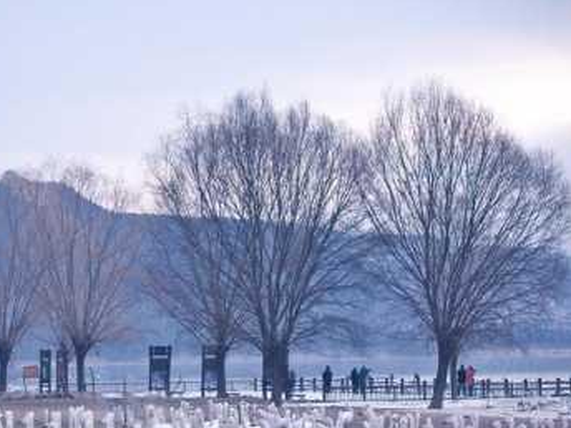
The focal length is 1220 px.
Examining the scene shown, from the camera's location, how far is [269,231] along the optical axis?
53331mm

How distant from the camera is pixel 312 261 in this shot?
51683 millimetres

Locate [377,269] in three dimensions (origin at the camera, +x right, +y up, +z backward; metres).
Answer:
(4.03, -2.44, -53.69)

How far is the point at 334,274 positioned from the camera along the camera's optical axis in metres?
54.6

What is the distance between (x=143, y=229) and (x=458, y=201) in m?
19.3

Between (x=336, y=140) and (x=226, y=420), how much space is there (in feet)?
76.8

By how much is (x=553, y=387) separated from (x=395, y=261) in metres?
16.9

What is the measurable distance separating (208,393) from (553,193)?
20147 mm

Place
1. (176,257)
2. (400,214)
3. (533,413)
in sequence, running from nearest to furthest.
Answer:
(533,413)
(400,214)
(176,257)

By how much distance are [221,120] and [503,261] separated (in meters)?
13.3

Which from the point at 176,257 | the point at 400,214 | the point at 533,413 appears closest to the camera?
the point at 533,413

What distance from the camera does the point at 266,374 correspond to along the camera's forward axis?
54712 millimetres

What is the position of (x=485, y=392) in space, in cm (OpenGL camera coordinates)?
(977, -873, -6011)

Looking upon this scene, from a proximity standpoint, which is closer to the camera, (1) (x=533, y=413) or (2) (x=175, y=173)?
(1) (x=533, y=413)

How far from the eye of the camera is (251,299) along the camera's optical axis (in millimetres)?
50770

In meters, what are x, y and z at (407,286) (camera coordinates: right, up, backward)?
(5.52, -3.27, -55.60)

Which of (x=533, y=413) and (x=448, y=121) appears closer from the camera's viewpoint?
(x=533, y=413)

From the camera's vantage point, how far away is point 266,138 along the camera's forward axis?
51803 millimetres

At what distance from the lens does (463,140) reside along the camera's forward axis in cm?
5121

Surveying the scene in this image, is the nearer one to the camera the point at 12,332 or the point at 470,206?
the point at 470,206

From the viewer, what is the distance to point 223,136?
52.6m

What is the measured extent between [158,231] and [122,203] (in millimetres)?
10169

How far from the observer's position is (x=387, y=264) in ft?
177
